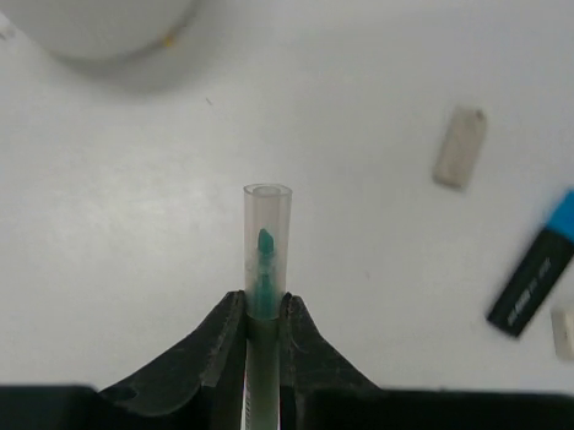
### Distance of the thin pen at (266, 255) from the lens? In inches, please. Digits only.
5.4

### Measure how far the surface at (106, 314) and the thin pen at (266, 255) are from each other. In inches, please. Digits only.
8.3

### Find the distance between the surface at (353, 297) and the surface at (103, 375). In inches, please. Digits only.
6.7

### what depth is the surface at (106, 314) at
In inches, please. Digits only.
12.1

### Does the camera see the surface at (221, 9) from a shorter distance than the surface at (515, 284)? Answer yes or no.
No.

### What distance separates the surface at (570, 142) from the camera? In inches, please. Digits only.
13.0

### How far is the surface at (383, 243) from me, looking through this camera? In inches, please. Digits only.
12.4

